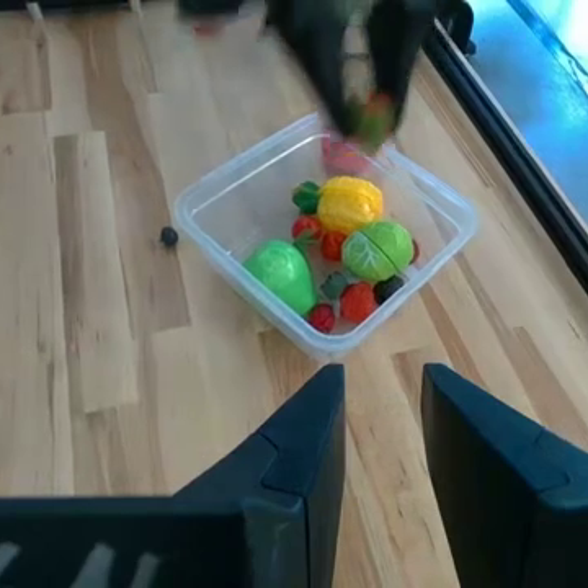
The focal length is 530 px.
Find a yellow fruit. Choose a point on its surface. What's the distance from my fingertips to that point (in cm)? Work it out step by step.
Where the fingertips would meet: pixel (384, 387), depth: about 10.9 cm
Yellow fruit: pixel (350, 196), depth: about 41.6 cm
Forward = object depth - fingertip depth = 41.6 - 10.9 = 30.7 cm
Right of the fingertips: about 0.3 cm
Down from the fingertips: about -9.7 cm
Total distance = sqrt(forward^2 + right^2 + down^2) = sqrt(30.7^2 + 0.3^2 + (-9.7)^2) = 32.2 cm
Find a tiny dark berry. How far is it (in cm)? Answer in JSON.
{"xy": [164, 239], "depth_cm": 43.3}
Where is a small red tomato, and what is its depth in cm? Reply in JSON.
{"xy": [332, 244], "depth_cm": 42.0}
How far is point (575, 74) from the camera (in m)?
2.362
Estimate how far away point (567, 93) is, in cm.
226.8
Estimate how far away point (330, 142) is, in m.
0.458
